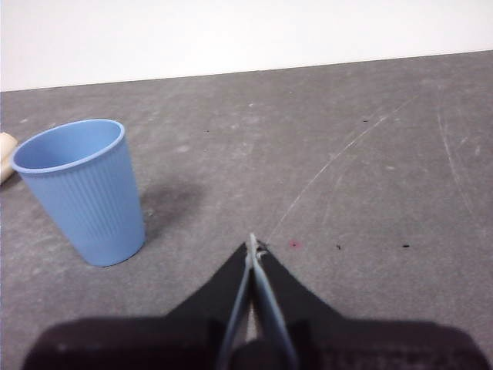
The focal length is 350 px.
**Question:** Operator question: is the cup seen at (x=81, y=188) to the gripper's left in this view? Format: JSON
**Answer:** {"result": true}

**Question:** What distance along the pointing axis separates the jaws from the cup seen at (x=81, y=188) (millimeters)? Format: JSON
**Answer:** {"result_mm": 114}

